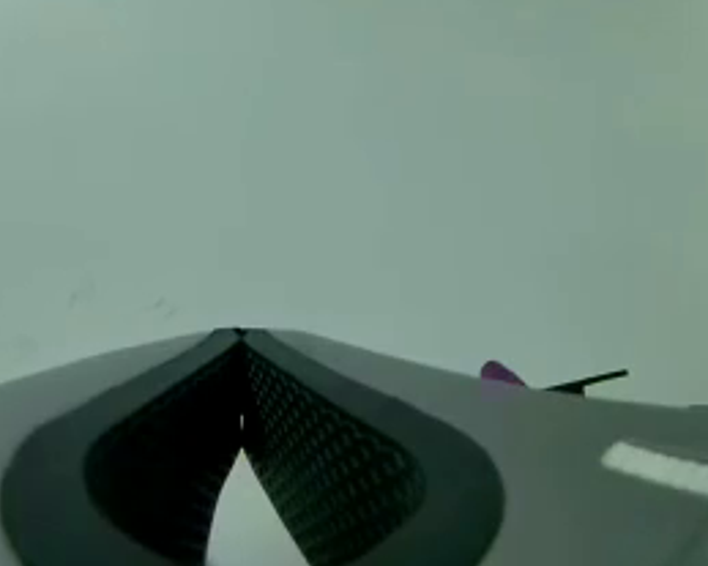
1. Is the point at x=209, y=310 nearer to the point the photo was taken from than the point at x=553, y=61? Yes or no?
yes
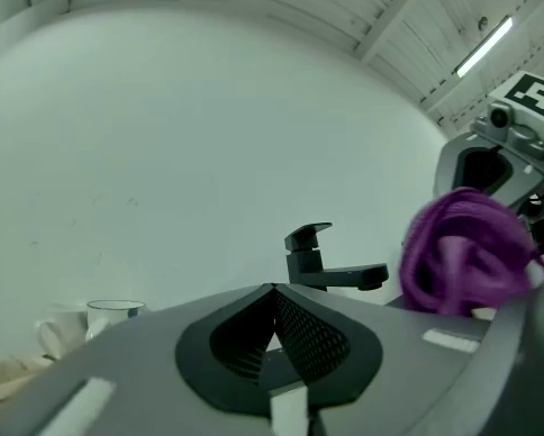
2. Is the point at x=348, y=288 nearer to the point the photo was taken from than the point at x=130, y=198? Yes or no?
no
